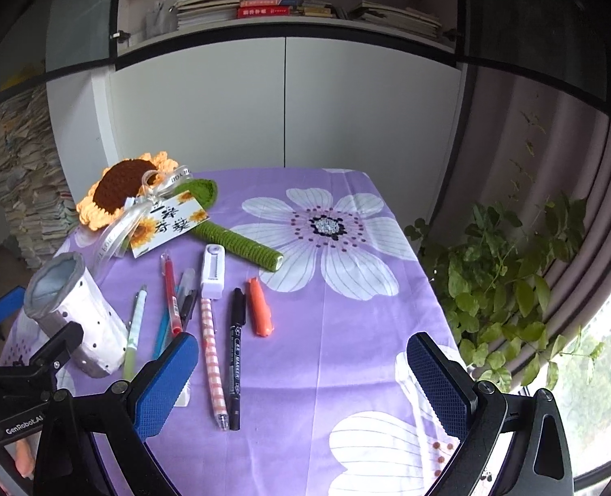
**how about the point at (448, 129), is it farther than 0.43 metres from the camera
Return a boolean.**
True

